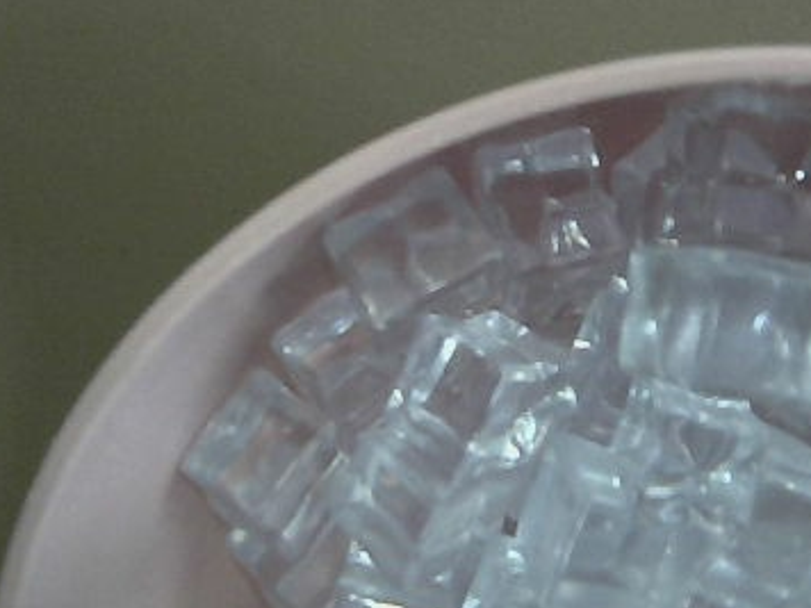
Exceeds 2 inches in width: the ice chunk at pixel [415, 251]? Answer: no
